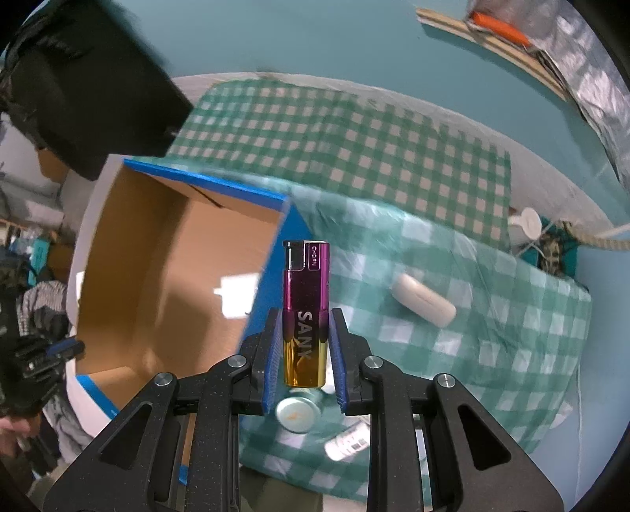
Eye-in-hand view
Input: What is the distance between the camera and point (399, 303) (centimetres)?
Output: 24.7cm
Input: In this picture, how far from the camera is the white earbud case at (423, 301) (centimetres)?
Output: 20.9cm
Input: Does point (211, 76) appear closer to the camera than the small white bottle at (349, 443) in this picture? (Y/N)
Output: N
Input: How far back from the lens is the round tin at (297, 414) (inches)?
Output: 7.4in
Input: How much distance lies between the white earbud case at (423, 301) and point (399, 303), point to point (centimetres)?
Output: 4.0cm
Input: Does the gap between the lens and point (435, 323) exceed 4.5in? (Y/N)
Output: Y
